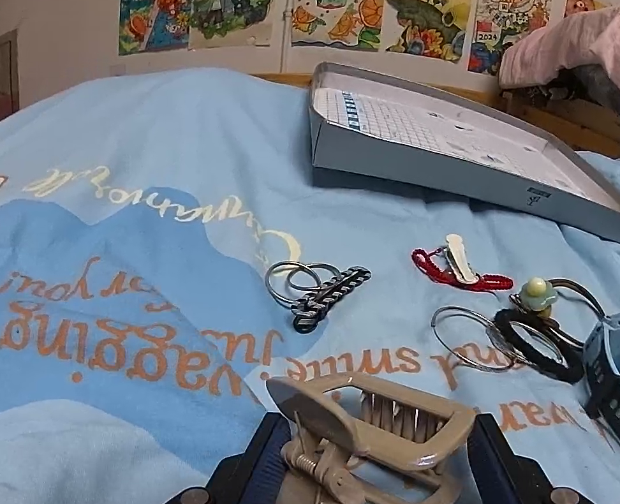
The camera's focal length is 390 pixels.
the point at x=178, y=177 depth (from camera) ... 10 in.
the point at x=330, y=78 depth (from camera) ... 18 in.
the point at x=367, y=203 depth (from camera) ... 11 in.
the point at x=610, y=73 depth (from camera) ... 20 in.
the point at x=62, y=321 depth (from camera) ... 5 in.
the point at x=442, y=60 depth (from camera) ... 41 in.
